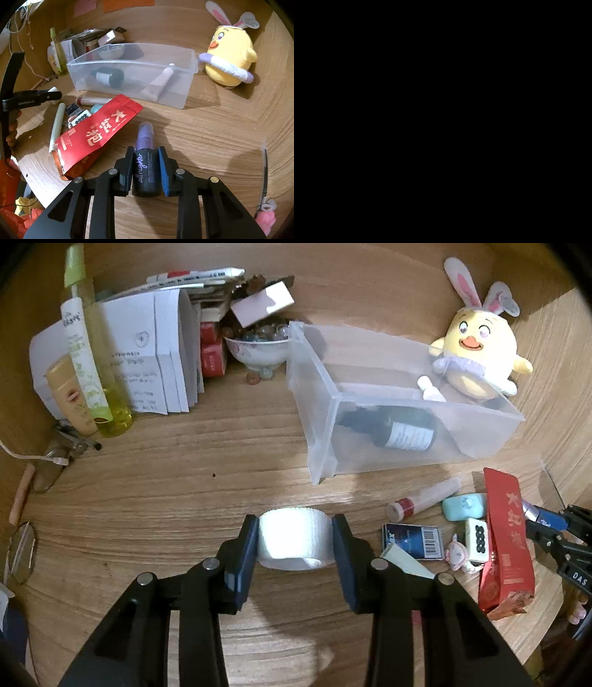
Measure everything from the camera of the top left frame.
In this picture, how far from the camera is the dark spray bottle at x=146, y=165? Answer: Roughly 93mm.
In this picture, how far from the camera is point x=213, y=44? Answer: Roughly 194mm.
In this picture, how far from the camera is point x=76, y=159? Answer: Roughly 99mm.
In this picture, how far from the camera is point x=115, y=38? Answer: Roughly 296mm.
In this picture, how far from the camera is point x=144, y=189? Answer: Roughly 78mm.
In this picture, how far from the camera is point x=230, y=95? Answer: Roughly 218mm.
